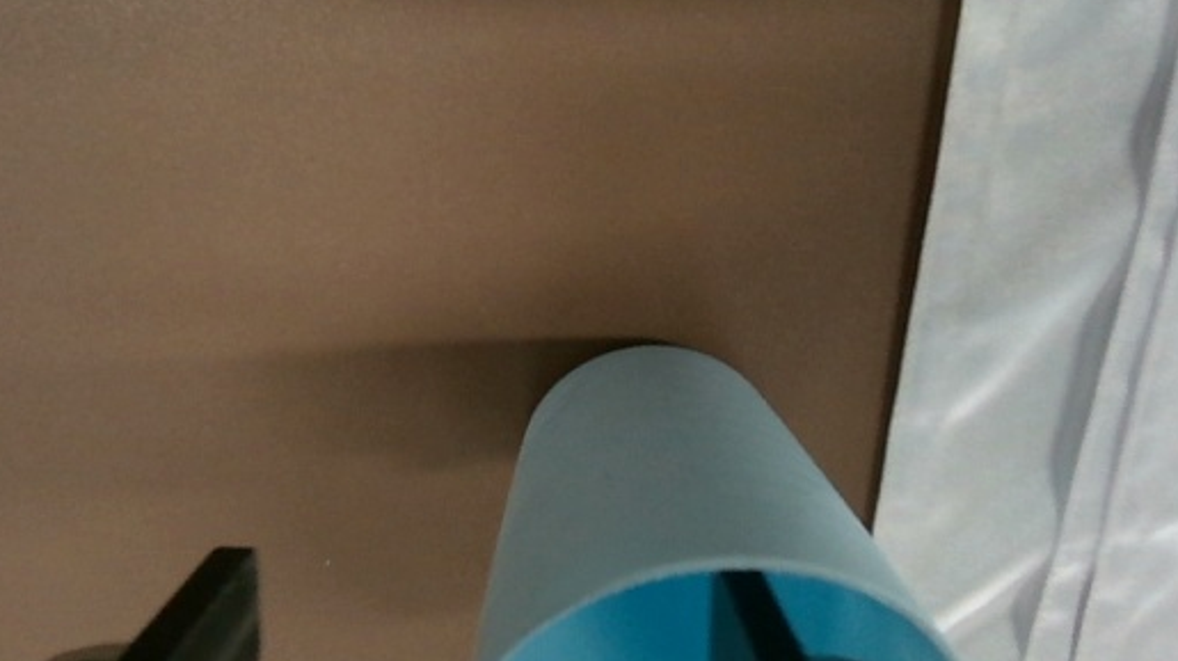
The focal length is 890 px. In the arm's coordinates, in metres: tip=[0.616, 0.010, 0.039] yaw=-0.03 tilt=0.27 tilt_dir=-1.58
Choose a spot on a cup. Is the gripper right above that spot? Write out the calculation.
Cup: at (662, 502)
Going straight down, the gripper lands at: (484, 605)
Gap right in the picture ≈ 0.029 m
Gap up in the picture ≈ 0.040 m
Picture right, in the arm's axes = (cos(yaw), sin(yaw)) = (cos(-0.03), sin(-0.03)) = (1.000, -0.030)
Picture up, in the arm's axes = (-sin(yaw), cos(yaw)) = (0.030, 1.000)
Move = gap right × picture right + gap up × picture up = 0.029 × (1.000, -0.030) + 0.040 × (0.030, 1.000) = (0.030, 0.039) m
New position = tip + move = (0.616, 0.010) + (0.030, 0.039) = (0.646, 0.049) m
Length of the move = √(0.030² + 0.039²) = 0.049 m
Lined up (within 0.02 m)? 0.049 ≥ 0.02, so no
